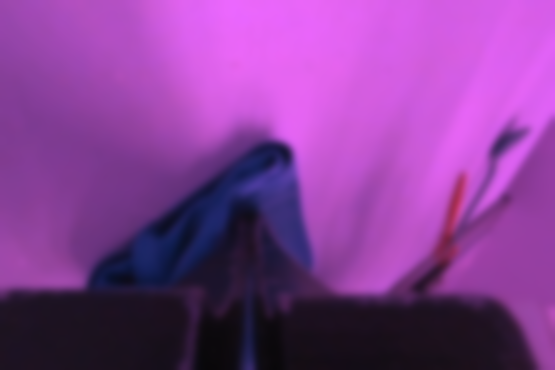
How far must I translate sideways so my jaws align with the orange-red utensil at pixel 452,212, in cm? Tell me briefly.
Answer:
Approximately 21.5 cm right.
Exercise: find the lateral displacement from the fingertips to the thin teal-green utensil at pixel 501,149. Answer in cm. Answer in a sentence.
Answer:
That's 25.5 cm right.
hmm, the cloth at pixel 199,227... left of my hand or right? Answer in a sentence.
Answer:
I'd say left.
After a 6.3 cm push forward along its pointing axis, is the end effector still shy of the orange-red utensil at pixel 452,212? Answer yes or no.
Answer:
yes
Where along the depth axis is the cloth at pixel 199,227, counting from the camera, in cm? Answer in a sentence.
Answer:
It's about 13.6 cm away.
